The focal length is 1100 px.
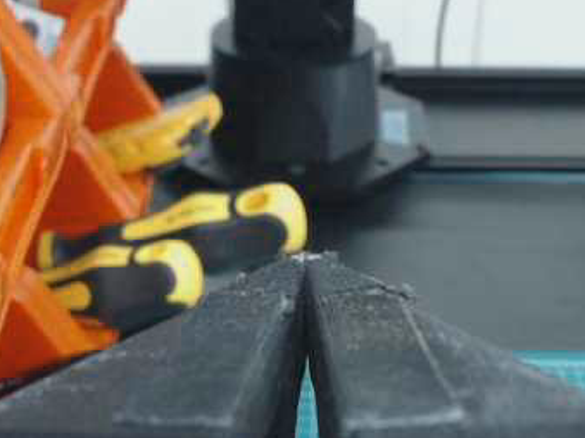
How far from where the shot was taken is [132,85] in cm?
49.8

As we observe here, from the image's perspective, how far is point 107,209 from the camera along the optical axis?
0.425 metres

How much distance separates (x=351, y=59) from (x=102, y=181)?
0.322m

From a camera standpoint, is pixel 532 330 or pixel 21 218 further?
pixel 532 330

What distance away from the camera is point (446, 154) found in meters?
0.812

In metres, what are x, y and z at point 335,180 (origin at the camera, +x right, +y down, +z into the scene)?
(0.028, -0.025, 0.715)

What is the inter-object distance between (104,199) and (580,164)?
0.449 meters

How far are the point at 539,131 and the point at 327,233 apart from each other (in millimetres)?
230

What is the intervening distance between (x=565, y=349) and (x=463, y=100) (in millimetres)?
331

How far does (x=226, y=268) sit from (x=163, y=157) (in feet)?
0.293

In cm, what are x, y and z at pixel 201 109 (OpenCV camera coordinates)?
(-3.8, -4.6, 46.4)

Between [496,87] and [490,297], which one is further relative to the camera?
[496,87]

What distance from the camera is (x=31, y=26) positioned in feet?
1.123

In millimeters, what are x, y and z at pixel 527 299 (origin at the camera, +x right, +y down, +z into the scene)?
(140, 48, 651)

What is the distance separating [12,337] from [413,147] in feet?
1.536

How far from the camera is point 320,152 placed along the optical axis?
0.726m

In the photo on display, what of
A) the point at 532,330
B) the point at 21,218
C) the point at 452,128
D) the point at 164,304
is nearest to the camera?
the point at 21,218

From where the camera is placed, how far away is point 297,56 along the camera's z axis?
0.702 m

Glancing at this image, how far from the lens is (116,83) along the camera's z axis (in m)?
0.493

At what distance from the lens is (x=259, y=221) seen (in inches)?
14.71

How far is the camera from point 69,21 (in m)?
0.359

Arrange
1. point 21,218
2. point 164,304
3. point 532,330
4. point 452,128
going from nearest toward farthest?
point 21,218, point 164,304, point 532,330, point 452,128
